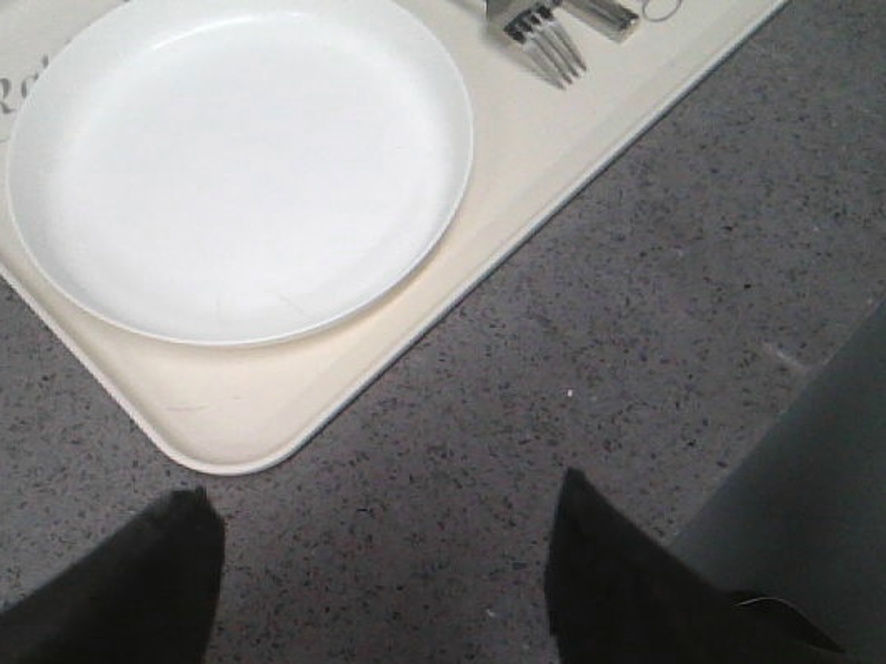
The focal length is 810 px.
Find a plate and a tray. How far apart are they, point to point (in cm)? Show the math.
Plate: at (237, 170), depth: about 33.9 cm
Tray: at (225, 411), depth: about 29.6 cm
Difference across the image: about 9.7 cm
Depth difference = 33.9 - 29.6 = 4.3 cm
Total distance = sqrt(difference across the image^2 + depth difference^2) = sqrt(9.7^2 + 4.3^2) = 10.6 cm
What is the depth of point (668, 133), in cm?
33.9
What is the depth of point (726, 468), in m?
0.278
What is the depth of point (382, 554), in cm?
27.2
